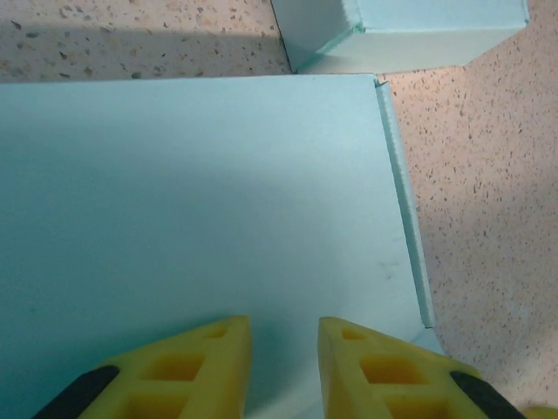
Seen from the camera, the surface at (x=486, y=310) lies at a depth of 9.0 in.
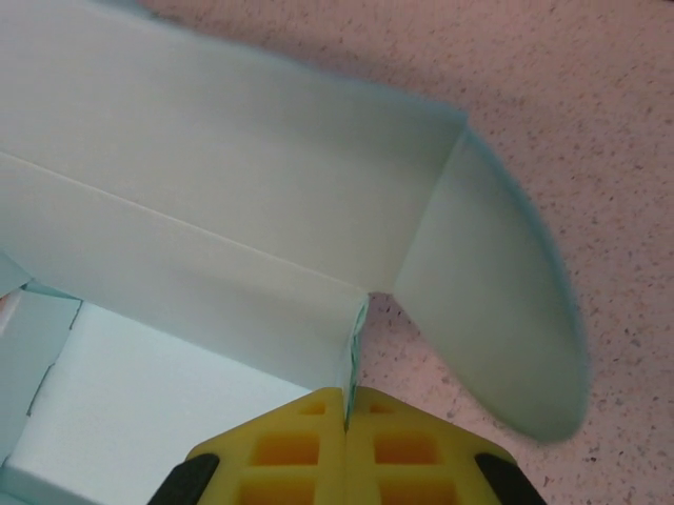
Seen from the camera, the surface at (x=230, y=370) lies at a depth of 8.6 in.
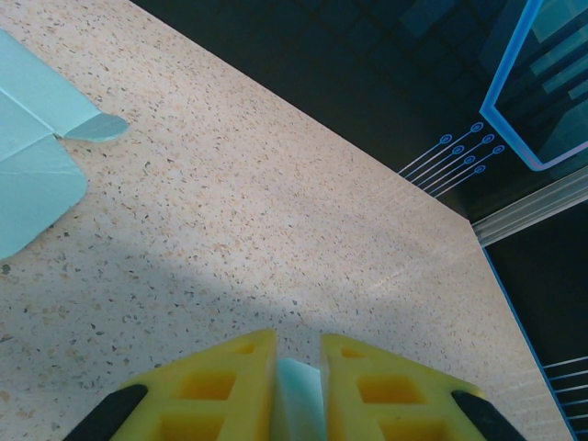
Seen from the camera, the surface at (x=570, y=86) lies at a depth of 18.0 in.
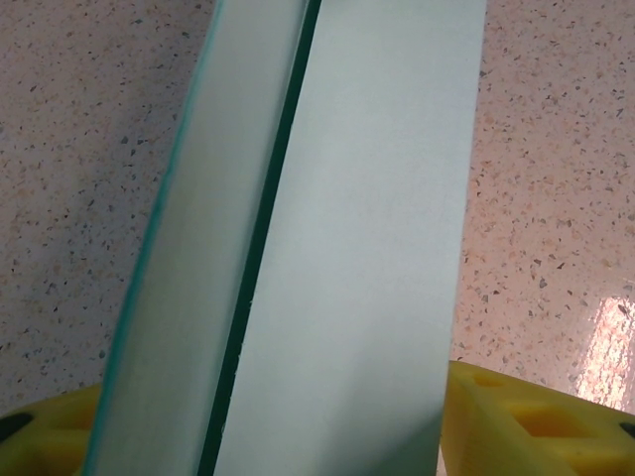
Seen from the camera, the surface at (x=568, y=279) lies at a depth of 6.7 in.
